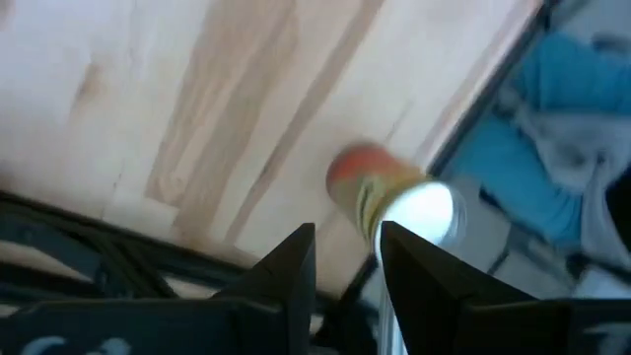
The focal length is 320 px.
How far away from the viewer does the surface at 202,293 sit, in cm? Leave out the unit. 28.5
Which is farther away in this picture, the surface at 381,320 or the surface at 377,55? surface at 381,320
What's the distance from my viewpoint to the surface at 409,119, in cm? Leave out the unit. 29.2
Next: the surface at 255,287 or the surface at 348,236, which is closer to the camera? surface at 255,287
